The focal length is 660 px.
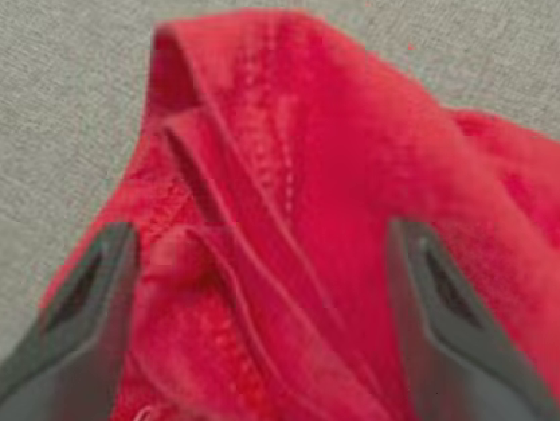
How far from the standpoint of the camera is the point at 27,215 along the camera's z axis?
0.178 metres

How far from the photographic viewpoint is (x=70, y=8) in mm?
215

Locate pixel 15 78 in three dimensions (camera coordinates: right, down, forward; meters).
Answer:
(-0.083, -0.041, 0.202)

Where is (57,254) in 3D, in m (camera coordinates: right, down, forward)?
(-0.059, 0.012, 0.172)

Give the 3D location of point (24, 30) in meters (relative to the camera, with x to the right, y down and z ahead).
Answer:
(-0.084, -0.060, 0.212)

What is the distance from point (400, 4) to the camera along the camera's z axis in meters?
0.202

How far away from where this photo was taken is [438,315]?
88 mm

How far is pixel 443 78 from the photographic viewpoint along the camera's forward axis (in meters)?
0.187

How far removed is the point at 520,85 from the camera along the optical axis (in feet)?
0.602

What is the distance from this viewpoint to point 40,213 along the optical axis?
0.178 m

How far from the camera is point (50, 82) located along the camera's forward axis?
20.0cm

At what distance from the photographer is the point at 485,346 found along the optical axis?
0.273 feet
